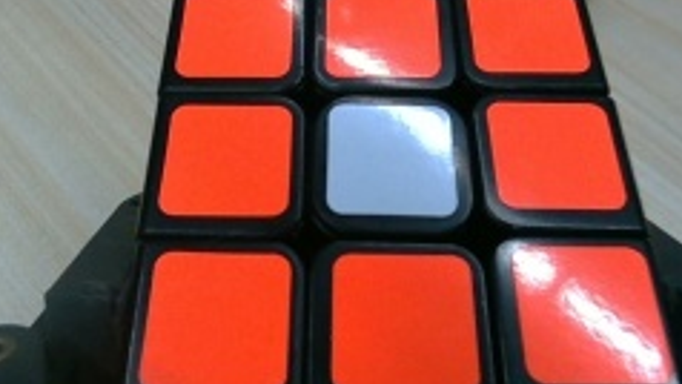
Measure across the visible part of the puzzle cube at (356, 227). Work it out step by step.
True span: about 5.2 cm
Edge pixels: (141, 227), (643, 227)
Span in pixels = 643 - 141 = 502 px
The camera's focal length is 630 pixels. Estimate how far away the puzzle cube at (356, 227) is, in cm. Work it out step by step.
Distance = focal length * true span / span in pixels = 630 * 5.2 / 502 = 6.5 cm
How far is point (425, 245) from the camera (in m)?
0.063
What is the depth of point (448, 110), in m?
0.074
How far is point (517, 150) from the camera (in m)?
0.071
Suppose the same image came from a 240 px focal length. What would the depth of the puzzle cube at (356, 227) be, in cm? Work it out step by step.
Distance = focal length * true span / span in pixels = 240 * 5.2 / 502 = 2.5 cm
